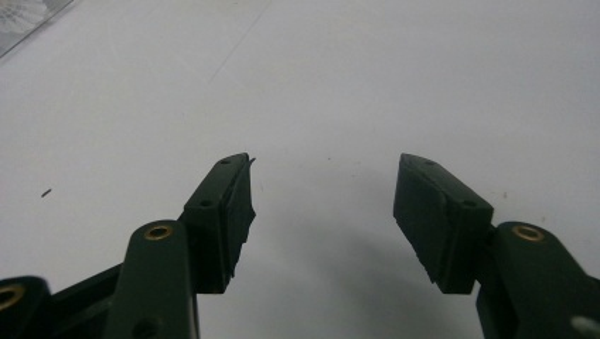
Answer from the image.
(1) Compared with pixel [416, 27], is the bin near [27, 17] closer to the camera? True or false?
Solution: false
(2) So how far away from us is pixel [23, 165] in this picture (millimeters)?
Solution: 197
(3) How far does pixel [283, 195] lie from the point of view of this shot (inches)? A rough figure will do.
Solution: 6
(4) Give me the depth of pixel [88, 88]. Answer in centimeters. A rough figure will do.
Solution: 23
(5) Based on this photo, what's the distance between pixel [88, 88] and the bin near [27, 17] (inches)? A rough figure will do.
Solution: 8
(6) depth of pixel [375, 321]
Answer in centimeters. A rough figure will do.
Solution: 11
